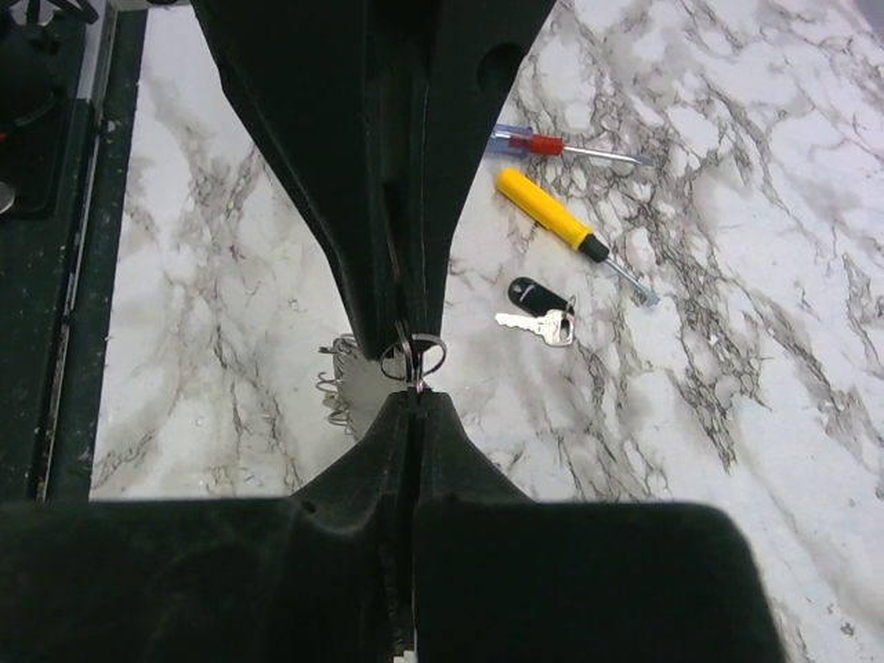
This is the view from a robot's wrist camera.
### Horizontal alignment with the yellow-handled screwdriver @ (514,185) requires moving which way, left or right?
I'm going with right.

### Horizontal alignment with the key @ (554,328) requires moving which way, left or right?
I'm going with right.

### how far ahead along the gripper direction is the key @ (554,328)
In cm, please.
The key @ (554,328): 15.9 cm.

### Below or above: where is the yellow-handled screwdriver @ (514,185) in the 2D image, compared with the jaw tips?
The yellow-handled screwdriver @ (514,185) appears above the jaw tips in the 2D image.

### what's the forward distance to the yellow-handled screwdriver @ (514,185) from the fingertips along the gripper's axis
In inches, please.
About 10.3 in, forward only.

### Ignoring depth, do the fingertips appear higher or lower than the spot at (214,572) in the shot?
In the shot, the fingertips appear higher than the spot at (214,572).

